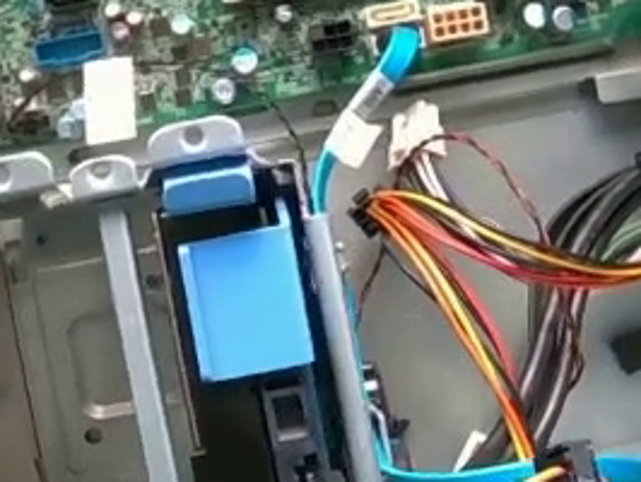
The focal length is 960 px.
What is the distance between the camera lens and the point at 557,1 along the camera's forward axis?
0.314 m

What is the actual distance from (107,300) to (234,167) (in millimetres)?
167

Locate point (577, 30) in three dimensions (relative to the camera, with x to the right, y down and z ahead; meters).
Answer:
(0.085, -0.071, 0.316)

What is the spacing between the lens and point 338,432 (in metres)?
0.188

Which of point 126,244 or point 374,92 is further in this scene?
point 374,92

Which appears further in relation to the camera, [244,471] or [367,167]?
[367,167]

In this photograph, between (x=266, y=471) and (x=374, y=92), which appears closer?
(x=266, y=471)

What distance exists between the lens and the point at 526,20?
307mm

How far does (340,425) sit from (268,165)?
53mm

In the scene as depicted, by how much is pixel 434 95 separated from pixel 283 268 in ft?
0.538

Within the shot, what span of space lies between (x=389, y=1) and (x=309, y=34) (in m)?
0.030

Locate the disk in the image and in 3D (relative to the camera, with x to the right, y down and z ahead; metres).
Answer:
(247, 309), at (-0.014, 0.012, 0.175)

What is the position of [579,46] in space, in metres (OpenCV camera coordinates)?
(0.087, -0.066, 0.320)

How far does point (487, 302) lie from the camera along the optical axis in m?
0.326

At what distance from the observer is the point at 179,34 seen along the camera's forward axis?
1.002 feet

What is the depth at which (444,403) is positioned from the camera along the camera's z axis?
33.8cm

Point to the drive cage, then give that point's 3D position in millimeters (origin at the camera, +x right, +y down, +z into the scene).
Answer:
(59,365), at (-90, 42, 327)

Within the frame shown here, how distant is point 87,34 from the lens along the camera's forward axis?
0.990 feet

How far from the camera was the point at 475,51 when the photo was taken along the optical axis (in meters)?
0.316
